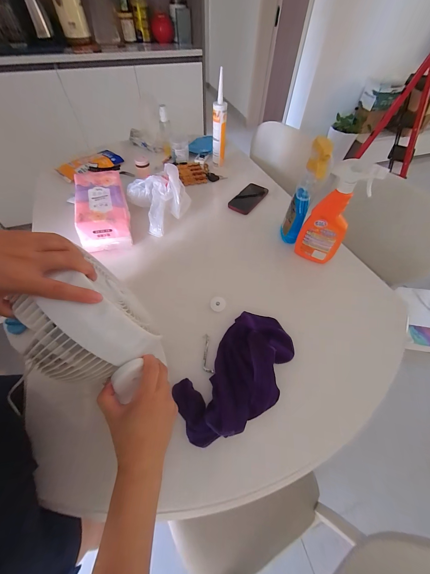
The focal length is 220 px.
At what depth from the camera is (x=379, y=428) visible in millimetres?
1217

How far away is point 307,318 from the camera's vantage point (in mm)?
558

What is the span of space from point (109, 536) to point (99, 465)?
192 millimetres

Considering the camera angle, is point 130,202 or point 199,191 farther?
point 199,191

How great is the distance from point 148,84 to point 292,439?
1819mm

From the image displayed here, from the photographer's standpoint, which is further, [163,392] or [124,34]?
[124,34]

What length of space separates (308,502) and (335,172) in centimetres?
81.2

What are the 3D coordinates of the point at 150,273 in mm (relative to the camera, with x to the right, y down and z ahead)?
(-180, -37, 616)

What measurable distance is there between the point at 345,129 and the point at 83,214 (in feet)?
8.148

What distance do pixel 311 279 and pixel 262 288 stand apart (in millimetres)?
136

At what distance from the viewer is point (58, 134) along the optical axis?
4.584 ft

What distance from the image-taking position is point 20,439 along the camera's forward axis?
0.321m

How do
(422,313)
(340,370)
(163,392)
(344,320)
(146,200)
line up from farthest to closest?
(422,313)
(146,200)
(344,320)
(340,370)
(163,392)

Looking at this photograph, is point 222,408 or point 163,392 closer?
point 163,392

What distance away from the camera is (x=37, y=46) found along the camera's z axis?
1.179 metres

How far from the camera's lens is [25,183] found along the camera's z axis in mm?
1451

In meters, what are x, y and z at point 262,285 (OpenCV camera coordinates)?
(0.131, -0.004, 0.610)

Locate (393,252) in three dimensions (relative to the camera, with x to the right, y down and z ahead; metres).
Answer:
(0.584, -0.113, 0.717)

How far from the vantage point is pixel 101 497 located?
13.08 inches

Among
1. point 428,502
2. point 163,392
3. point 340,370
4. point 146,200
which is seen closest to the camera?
point 163,392

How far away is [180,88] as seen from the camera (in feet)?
4.316

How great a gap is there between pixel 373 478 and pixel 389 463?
4.32 inches

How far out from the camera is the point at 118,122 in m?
1.409
